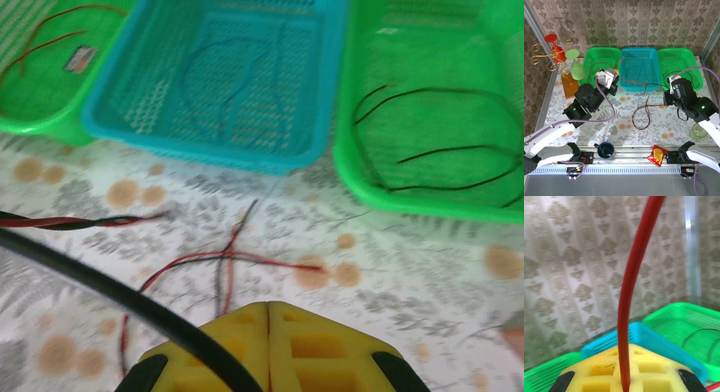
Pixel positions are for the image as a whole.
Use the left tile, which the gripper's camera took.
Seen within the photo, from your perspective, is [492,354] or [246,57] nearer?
[492,354]

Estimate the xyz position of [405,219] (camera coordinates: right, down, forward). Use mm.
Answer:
(171, 28, 385)

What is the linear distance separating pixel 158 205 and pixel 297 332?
36.5cm

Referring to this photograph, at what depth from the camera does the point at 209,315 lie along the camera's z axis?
13.89 inches

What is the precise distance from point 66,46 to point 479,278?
0.68 metres

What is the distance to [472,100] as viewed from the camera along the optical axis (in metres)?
0.44

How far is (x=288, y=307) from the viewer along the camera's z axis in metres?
0.09

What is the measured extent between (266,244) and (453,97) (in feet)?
1.10

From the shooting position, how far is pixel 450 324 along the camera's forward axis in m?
0.34

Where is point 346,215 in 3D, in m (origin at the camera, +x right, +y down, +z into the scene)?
(0.100, 0.025, 0.390)

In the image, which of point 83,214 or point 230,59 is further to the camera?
point 230,59

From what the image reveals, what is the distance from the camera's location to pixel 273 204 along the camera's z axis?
40.1cm

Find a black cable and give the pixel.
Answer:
[98,282]

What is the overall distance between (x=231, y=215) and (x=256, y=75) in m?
0.22

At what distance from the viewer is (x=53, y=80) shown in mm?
495

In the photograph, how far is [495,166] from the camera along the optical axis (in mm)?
397

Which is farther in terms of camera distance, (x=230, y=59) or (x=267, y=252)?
(x=230, y=59)

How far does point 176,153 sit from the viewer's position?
31.8 centimetres
